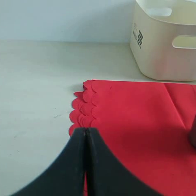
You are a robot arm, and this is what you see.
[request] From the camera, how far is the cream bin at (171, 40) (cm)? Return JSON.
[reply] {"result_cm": 43.2}
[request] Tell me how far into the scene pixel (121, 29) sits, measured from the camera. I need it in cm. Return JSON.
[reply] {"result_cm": 63.1}
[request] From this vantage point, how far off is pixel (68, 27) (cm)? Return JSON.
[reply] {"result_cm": 61.8}
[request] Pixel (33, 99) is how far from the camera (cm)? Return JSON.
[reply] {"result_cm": 40.5}
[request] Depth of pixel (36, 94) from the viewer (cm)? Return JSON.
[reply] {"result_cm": 41.7}
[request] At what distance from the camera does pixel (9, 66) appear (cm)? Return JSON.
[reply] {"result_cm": 50.4}
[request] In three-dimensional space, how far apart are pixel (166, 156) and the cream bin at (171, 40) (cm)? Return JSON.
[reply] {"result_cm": 24.5}
